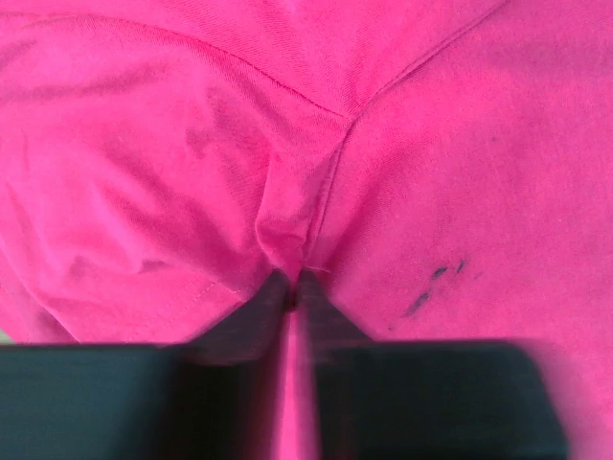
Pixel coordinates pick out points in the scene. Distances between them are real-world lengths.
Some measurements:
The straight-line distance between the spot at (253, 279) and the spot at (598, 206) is 129 mm.
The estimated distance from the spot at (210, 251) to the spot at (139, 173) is 42 mm.
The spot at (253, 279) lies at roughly 157 mm from the camera.
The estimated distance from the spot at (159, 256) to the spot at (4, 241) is 94 mm.
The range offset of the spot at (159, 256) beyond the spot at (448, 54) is 34 mm.
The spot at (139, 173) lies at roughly 149 mm from the camera.
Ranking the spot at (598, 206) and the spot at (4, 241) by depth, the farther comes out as the spot at (4, 241).
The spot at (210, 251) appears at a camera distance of 152 mm.
